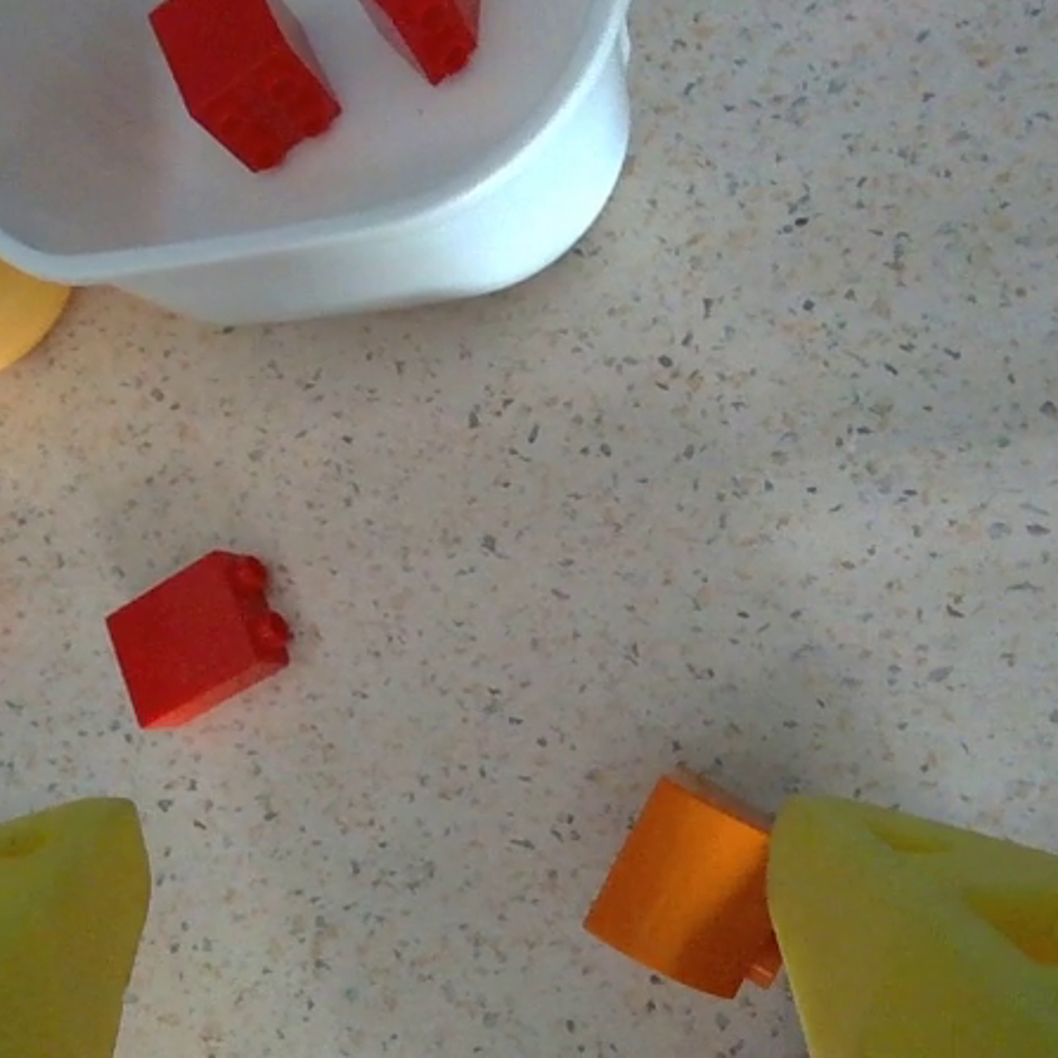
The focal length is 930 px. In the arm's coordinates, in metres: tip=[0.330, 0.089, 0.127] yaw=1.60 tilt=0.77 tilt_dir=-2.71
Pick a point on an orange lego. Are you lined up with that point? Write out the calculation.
Orange lego: at (689, 888)
Where the gripper would land, going straight down: (646, 779)
Error right in the image ≈ 0.011 m
Error up in the image ≈ -0.017 m
Image right, in the arm's axes = (cos(yaw), sin(yaw)) = (cos(1.60), sin(1.60)) = (-0.029, 1.000)
Image up, in the arm's axes = (-sin(yaw), cos(yaw)) = (-1.000, -0.029)
Move = error right · image right + error up · image up = 0.011 · (-0.029, 1.000) + (-0.017) · (-1.000, -0.029) = (0.017, 0.011) m
New position = tip + move = (0.330, 0.089) + (0.017, 0.011) = (0.347, 0.100) m
Length of the move = √(0.017² + 0.011²) = 0.02025 m
Lined up (within 0.02 m)? 0.02025 ≥ 0.02, so no
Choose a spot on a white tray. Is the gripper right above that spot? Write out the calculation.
White tray: at (394, 218)
Where the gripper would land, going straight down: (646, 779)
Error right in the image ≈ -0.029 m
Error up in the image ≈ 0.103 m
Image right, in the arm's axes = (cos(yaw), sin(yaw)) = (cos(1.60), sin(1.60)) = (-0.029, 1.000)
Image up, in the arm's axes = (-sin(yaw), cos(yaw)) = (-1.000, -0.029)
Move = error right · image right + error up · image up = -0.029 · (-0.029, 1.000) + 0.103 · (-1.000, -0.029) = (-0.102, -0.032) m
New position = tip + move = (0.330, 0.089) + (-0.102, -0.032) = (0.228, 0.057) m
Length of the move = √((-0.102)² + (-0.032)²) = 0.107 m
Lined up (within 0.02 m)? 0.107 ≥ 0.02, so no
